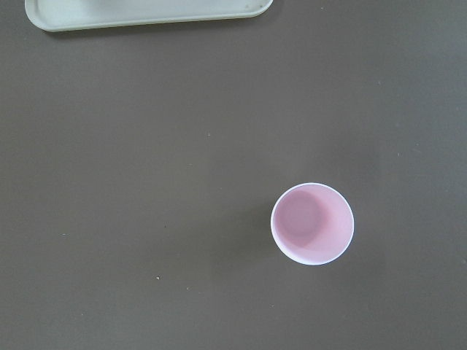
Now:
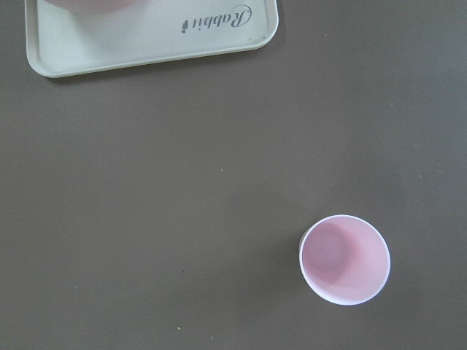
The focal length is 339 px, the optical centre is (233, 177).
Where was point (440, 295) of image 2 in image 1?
[402, 266]
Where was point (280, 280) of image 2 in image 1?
[255, 241]
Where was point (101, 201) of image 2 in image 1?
[92, 155]
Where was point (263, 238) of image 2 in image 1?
[243, 202]
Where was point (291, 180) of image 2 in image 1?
[274, 149]
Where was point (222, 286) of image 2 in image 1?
[201, 242]
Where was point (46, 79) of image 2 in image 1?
[43, 32]
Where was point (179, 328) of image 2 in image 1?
[158, 278]
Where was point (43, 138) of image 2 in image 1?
[38, 90]
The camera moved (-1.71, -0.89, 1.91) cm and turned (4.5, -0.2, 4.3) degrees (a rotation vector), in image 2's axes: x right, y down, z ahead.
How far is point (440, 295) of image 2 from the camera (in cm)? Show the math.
Same point in image 1: (402, 266)
Lens distortion: small
Without the rotation = (402, 266) rotated by (-4.5, 0.2, -4.3) degrees = (415, 282)
Disparity in x = 415 - 440 = -25 px
Pixels from centre = 415 - 233 = 182 px
Depth = (focal length * move right - pixels from centre * move ahead) / disparity = (339 * (-1.71) - 182 * 1.91) / (-25) = (-579.69 - 347.62) / (-25) = -927.31 / (-25) = 37.1 cm
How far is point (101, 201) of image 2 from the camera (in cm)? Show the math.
Same point in image 1: (92, 155)
Lens distortion: small
Without the rotation = (92, 155) rotated by (-4.5, 0.2, -4.3) degrees = (93, 192)
Disparity in y = 192 - 201 = -9 px, too small to triangulate
Estimated depth ≈ 39.1 cm
